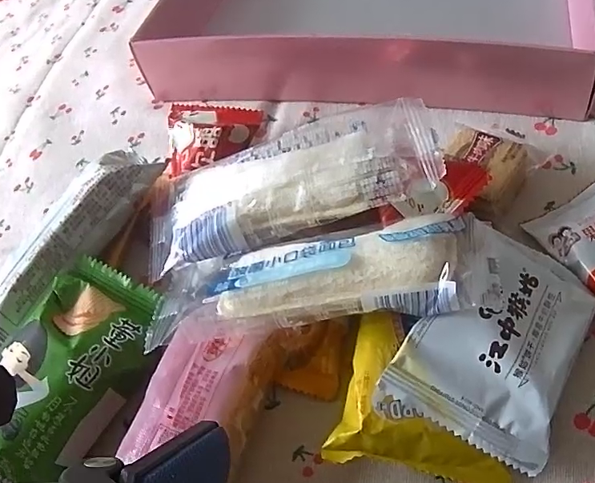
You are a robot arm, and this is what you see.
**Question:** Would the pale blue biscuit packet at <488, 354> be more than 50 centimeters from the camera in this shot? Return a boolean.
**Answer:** false

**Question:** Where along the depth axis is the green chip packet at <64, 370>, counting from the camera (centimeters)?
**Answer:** ~20.3 centimeters

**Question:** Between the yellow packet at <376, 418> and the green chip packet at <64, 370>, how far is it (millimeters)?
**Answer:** ~113 millimeters

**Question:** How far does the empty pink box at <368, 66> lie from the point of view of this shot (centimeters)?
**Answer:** ~29.4 centimeters

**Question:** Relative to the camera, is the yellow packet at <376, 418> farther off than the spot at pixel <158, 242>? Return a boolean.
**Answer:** false

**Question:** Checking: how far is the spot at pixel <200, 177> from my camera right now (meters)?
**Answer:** ~0.261 meters

